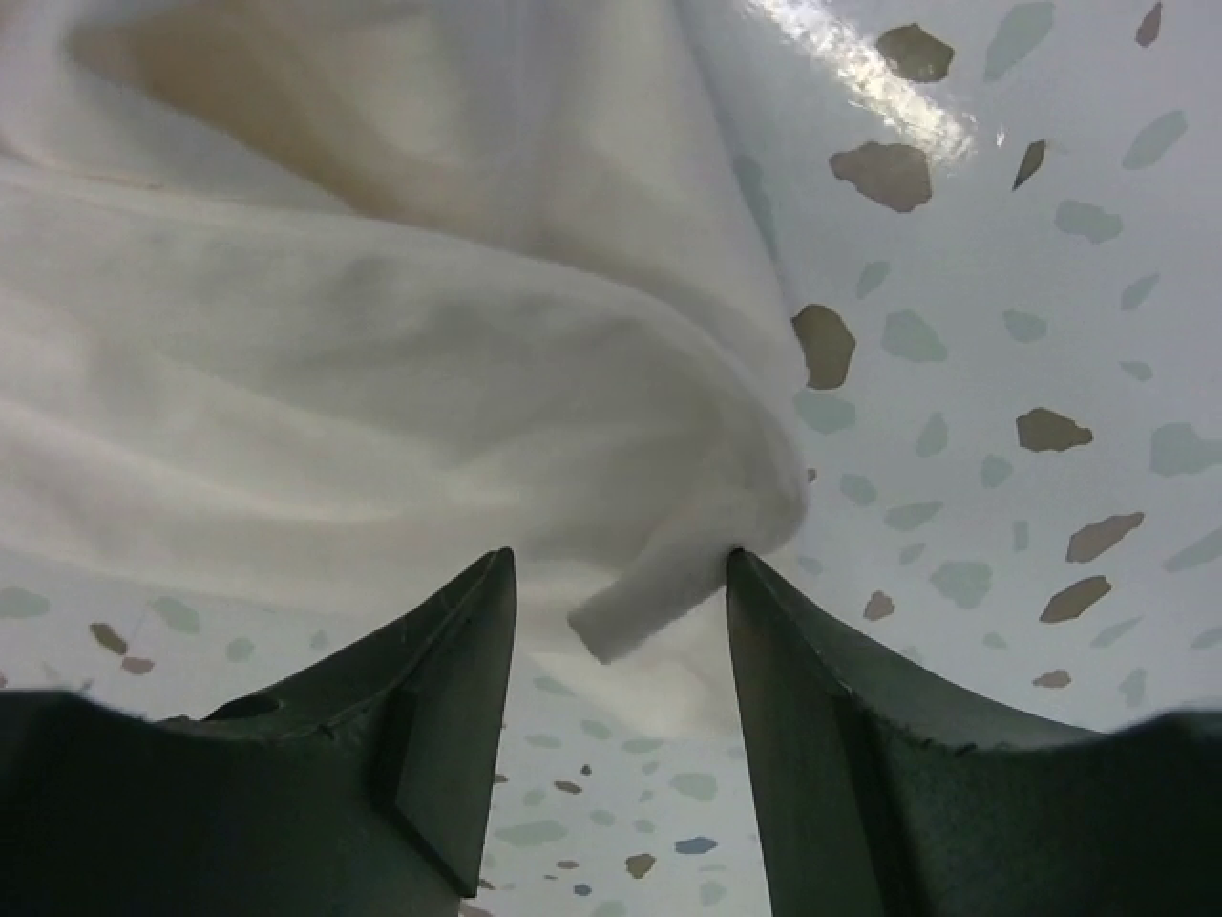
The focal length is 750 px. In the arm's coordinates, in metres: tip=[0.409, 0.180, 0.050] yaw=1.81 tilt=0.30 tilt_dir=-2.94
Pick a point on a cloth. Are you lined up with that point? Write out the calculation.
Cloth: at (388, 291)
Spot straight below the gripper: (619, 485)
Error right in the picture ~ -0.040 m
Error up in the picture ~ 0.051 m
Picture right, in the arm's axes = (cos(yaw), sin(yaw)) = (cos(1.81), sin(1.81)) = (-0.237, 0.972)
Picture up, in the arm's axes = (-sin(yaw), cos(yaw)) = (-0.972, -0.237)
Move = error right * picture right + error up * picture up = -0.040 * (-0.237, 0.972) + 0.051 * (-0.972, -0.237) = (-0.040, -0.051) m
Target = tip + move = (0.409, 0.180) + (-0.040, -0.051) = (0.369, 0.129) m
Distance to move = sqrt((-0.040)**2 + (-0.051)**2) = 0.065 m
Lined up (within 0.02 m)? 0.065 >= 0.02, so no
